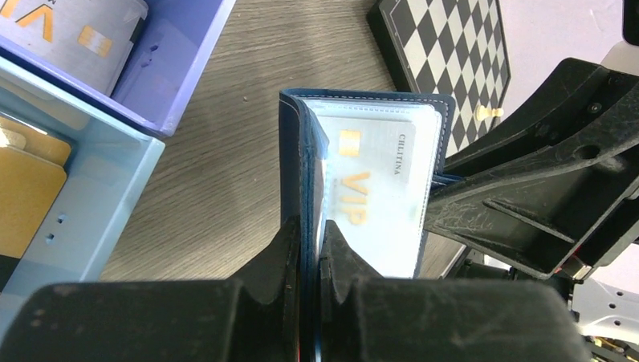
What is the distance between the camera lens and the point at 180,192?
0.627 feet

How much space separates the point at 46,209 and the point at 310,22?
0.678ft

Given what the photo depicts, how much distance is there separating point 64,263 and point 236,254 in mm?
126

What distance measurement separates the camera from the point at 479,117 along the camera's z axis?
0.504 meters

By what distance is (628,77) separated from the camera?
6.64 inches

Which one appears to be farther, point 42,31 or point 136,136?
point 42,31

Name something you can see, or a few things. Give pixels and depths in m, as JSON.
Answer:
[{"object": "silver VIP card", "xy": [368, 188], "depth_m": 0.142}, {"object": "light-blue tray", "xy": [111, 205], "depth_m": 0.099}, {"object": "gold card", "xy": [14, 197], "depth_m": 0.124}]

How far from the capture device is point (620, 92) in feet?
0.558

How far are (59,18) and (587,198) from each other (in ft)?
0.781

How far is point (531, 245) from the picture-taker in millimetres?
178

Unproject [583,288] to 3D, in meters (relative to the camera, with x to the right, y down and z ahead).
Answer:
(0.323, 0.132, 0.424)

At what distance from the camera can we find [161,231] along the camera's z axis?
0.185 metres

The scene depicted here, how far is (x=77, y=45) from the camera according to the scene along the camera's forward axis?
0.445 ft

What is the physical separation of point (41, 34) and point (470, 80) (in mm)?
462

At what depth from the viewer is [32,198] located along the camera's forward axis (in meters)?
0.127

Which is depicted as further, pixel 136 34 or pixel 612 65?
pixel 612 65

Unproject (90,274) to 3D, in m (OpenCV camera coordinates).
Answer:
(-0.062, 0.025, 0.092)

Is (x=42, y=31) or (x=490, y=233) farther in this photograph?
(x=490, y=233)
